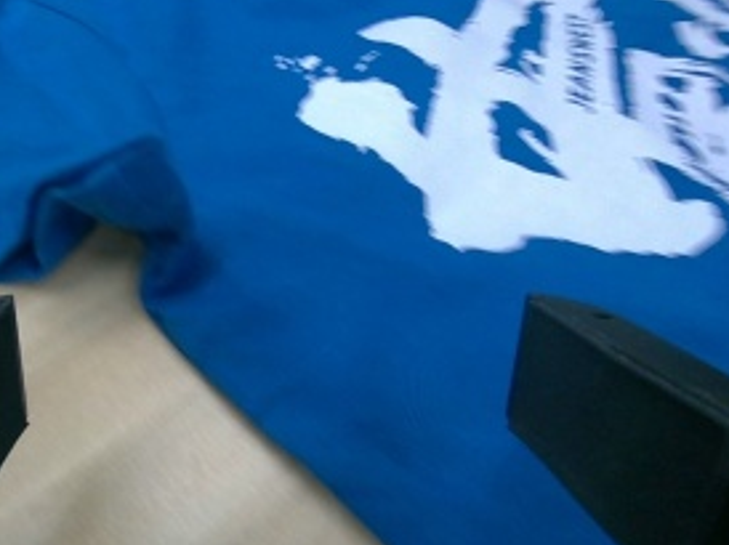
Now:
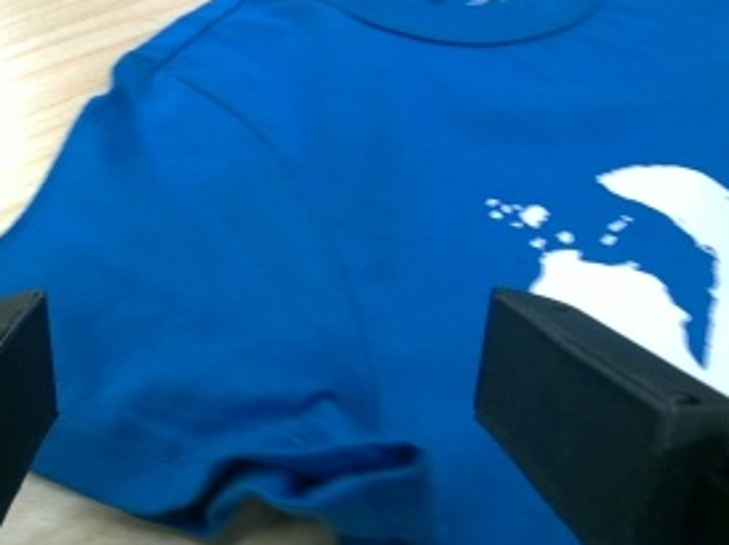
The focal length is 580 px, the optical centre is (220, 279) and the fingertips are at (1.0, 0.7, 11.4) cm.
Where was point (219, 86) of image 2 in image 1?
[61, 2]
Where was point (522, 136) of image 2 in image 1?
[302, 13]
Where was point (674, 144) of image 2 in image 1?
[415, 2]
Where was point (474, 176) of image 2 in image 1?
[262, 42]
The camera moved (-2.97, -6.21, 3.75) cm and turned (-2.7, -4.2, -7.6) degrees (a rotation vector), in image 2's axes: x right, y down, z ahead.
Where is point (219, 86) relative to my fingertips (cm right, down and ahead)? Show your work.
Same point in image 1: (61, 2)
Lens distortion: small
With the camera's turn undone = (61, 2) rotated by (2.7, 4.2, 7.6) degrees = (142, -44)
Parallax in y = -44 - 86 = -130 px
Pixels from centre = -44 - 279 = -323 px
Depth = (focal length · move down - pixels from centre · move ahead) / parallax = (580 · (-6.21) - (-323) · 3.75) / (-130) = (-3601.8 - (-1211.25)) / (-130) = -2390.55 / (-130) = 18.4 cm
Right of the camera = (x - centre x) · depth / focal length = (219 - 220) · 18.4 / 580 = 0.0 cm
Down from the camera = (y - centre y) · depth / focal length = (86 - 279) · 18.4 / 580 = -6.1 cm
From the fingertips = (right, down, depth) - fingertips = (0.0, -6.1, 18.4) - (1.0, 0.7, 11.4) = (-1.0, -6.8, 7.0) cm
Would the fingertips close on that exact spot? no
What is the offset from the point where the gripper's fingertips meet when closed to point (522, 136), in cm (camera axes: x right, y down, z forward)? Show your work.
Same point in image 1: (302, 13)
Lens distortion: small
With the camera's turn undone = (302, 13) rotated by (2.7, 4.2, 7.6) degrees = (386, -9)
Parallax in y = -9 - 136 = -145 px
Pixels from centre = -9 - 279 = -288 px
Depth = (focal length · move down - pixels from centre · move ahead) / parallax = (580 · (-6.21) - (-288) · 3.75) / (-145) = (-3601.8 - (-1080)) / (-145) = -2521.8 / (-145) = 17.4 cm
Right of the camera = (x - centre x) · depth / focal length = (522 - 220) · 17.4 / 580 = 9.1 cm
Down from the camera = (y - centre y) · depth / focal length = (136 - 279) · 17.4 / 580 = -4.3 cm
From the fingertips = (right, down, depth) - fingertips = (9.1, -4.3, 17.4) - (1.0, 0.7, 11.4) = (8.1, -5.0, 6.0) cm
Would the fingertips close on that exact spot? no
